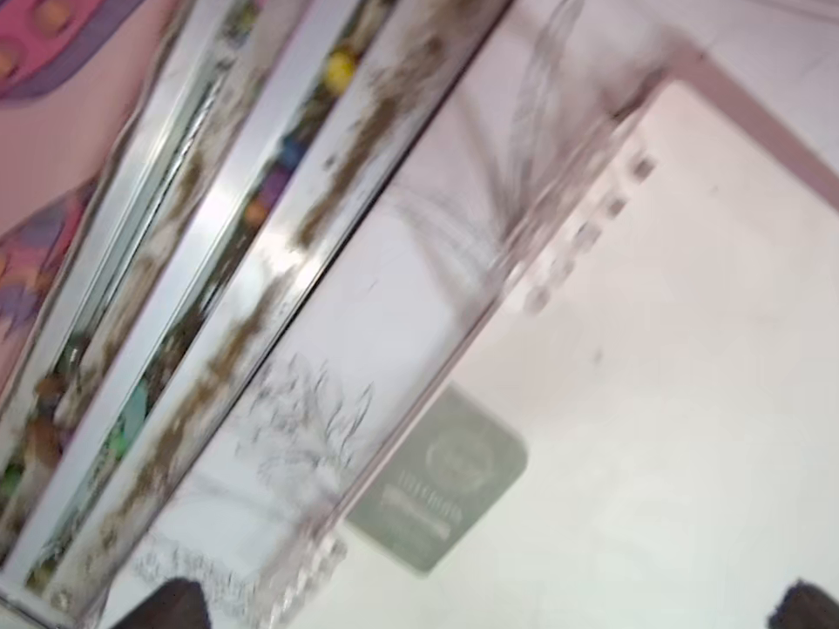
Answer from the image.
To place the small cream notebook at the grey label, which direction across the image would it travel, left or right?
1) right
2) left
2
Fingers open to 20 mm. Is the grey label narrow enough for them?
1) No
2) Yes
1
